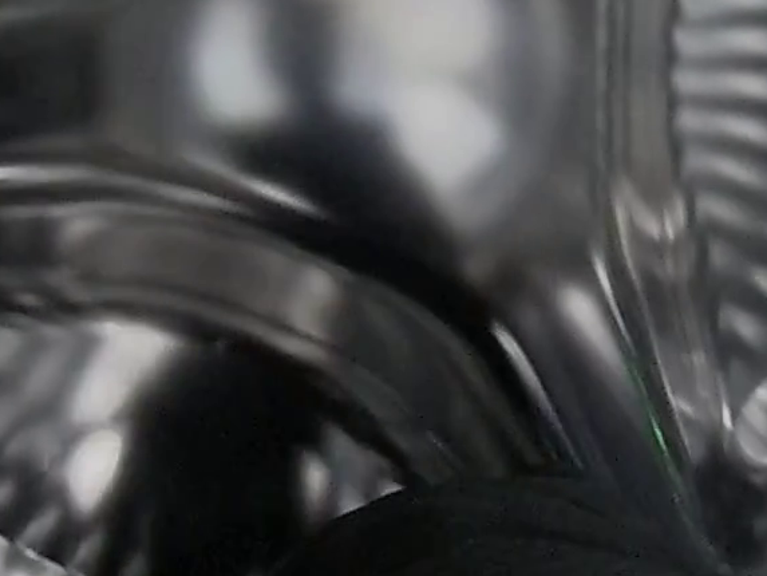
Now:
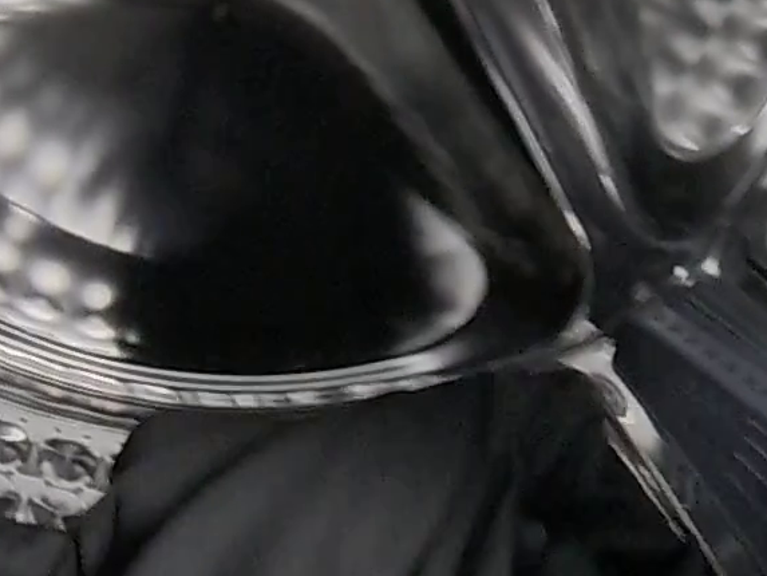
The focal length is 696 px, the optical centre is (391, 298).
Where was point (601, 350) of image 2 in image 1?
out of view
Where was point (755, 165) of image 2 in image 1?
out of view
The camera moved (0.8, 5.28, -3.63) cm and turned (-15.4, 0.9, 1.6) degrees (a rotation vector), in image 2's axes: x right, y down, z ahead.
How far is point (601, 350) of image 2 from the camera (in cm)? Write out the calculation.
In image 1: out of view, so can't triangulate
Depth by eye: about 31.0 cm
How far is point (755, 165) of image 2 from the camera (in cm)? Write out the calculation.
In image 1: out of view, so can't triangulate
Depth by eye: about 29.0 cm
